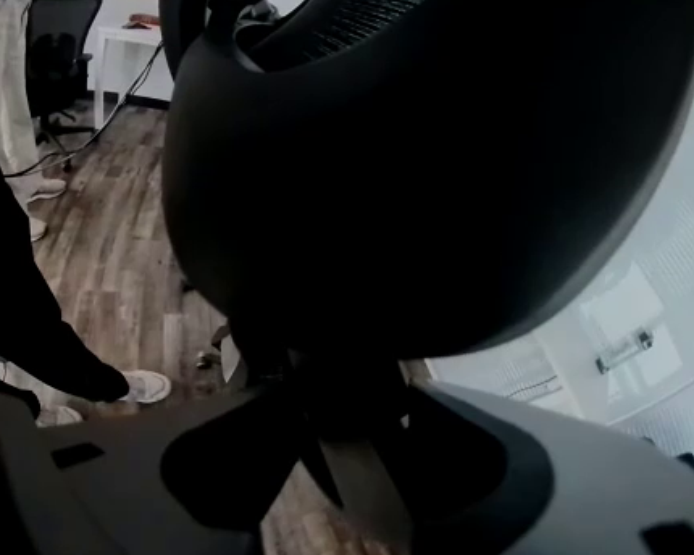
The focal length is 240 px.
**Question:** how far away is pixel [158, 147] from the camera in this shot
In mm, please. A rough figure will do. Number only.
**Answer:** 1521

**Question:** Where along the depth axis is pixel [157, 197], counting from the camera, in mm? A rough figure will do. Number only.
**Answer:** 1288

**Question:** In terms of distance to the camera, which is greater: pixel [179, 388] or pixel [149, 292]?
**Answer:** pixel [149, 292]

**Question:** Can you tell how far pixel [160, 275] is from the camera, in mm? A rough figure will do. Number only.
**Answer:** 1070

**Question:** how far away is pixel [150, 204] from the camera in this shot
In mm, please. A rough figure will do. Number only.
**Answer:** 1240

